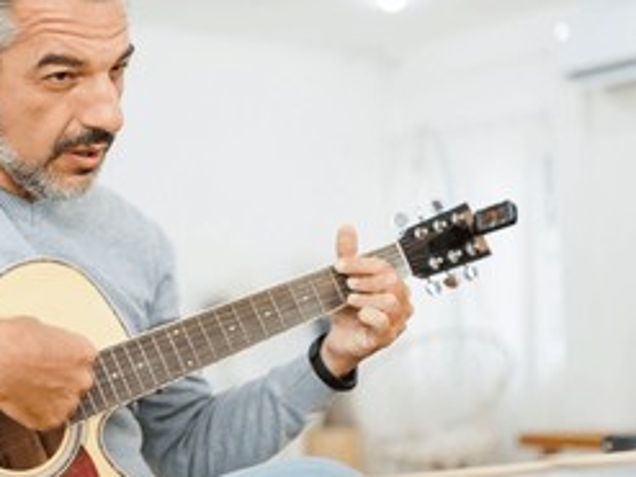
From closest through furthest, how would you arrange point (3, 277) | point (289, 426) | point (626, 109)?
point (3, 277) < point (289, 426) < point (626, 109)

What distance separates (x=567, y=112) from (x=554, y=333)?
0.88 m

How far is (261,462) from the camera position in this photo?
1.25 metres

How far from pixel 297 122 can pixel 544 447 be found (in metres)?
1.90

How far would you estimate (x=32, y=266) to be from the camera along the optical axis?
42.0 inches

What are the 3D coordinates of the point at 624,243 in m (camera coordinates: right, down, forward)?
(1.16, 0.02, 4.93)

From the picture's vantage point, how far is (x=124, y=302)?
126cm

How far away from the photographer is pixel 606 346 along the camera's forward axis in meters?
5.00

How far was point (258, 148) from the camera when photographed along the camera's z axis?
551cm

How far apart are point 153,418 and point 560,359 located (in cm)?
401

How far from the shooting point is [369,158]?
5.83 meters

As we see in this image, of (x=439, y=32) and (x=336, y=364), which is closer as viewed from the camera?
(x=336, y=364)

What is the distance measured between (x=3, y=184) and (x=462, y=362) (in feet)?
14.0

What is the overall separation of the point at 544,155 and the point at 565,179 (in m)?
0.15

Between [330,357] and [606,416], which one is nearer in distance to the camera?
[330,357]

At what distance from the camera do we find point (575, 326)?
5.09 m

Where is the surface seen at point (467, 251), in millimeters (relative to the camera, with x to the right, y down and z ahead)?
(144, 12, 1255)

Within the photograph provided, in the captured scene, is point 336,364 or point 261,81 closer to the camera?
point 336,364

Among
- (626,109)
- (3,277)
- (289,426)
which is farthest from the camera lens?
(626,109)

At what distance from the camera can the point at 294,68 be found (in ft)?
18.6

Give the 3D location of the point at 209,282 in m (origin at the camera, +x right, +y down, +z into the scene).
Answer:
(-0.44, 0.18, 5.26)

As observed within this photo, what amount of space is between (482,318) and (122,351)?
176 inches

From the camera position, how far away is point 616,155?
4934 mm
